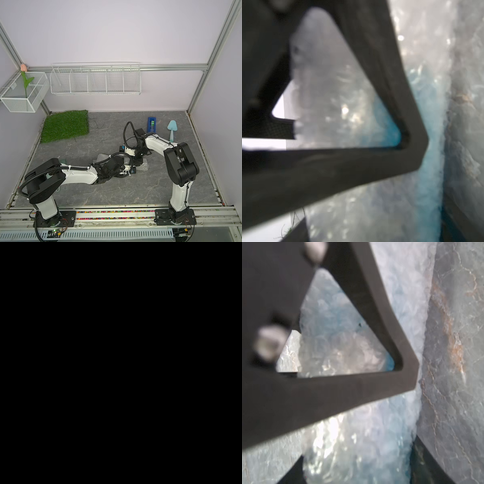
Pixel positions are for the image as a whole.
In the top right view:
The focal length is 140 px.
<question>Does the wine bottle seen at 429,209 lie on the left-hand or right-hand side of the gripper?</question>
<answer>right</answer>
